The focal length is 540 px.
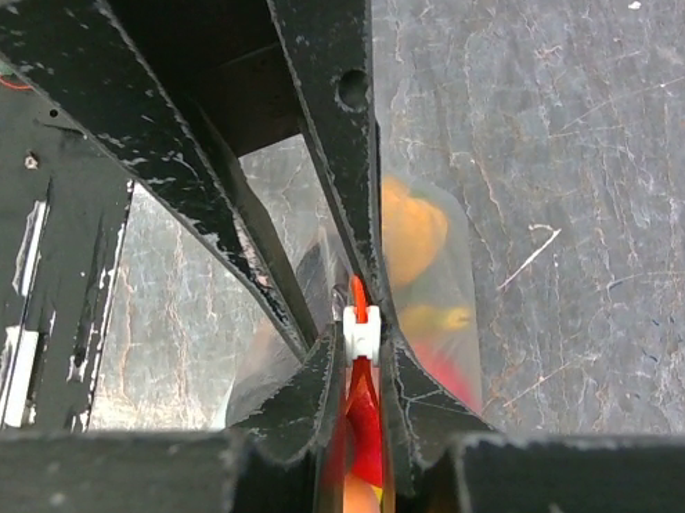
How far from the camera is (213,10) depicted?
0.366 ft

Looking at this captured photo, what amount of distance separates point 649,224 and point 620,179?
4.3cm

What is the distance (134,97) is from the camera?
10.5 centimetres

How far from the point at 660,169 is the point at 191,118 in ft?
1.366

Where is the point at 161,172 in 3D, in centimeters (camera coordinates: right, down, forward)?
(-3.9, -1.8, 11.8)

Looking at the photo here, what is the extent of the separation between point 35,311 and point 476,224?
340 mm

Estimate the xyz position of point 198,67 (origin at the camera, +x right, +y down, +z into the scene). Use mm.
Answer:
(-32, -42, 123)

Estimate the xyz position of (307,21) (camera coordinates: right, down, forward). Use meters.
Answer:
(-0.006, -0.044, 0.102)

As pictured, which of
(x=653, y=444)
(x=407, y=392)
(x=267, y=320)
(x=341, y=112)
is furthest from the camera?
(x=267, y=320)

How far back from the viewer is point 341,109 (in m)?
0.117

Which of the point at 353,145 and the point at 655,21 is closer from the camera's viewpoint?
the point at 353,145

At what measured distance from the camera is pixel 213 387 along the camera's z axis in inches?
15.92

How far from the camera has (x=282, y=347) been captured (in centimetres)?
40.7

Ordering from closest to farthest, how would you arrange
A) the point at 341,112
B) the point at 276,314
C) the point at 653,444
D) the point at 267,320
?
the point at 653,444 < the point at 341,112 < the point at 276,314 < the point at 267,320

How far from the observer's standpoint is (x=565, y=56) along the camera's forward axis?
0.430m

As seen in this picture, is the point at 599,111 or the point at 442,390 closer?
the point at 442,390

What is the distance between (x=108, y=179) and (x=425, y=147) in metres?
0.245

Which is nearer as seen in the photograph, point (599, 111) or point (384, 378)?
point (384, 378)

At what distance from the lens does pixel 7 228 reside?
1.366ft

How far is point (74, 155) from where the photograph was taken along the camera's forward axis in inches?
16.65

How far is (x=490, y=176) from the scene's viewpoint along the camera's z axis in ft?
1.375

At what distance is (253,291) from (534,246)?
322 millimetres

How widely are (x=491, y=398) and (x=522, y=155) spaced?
19.1cm
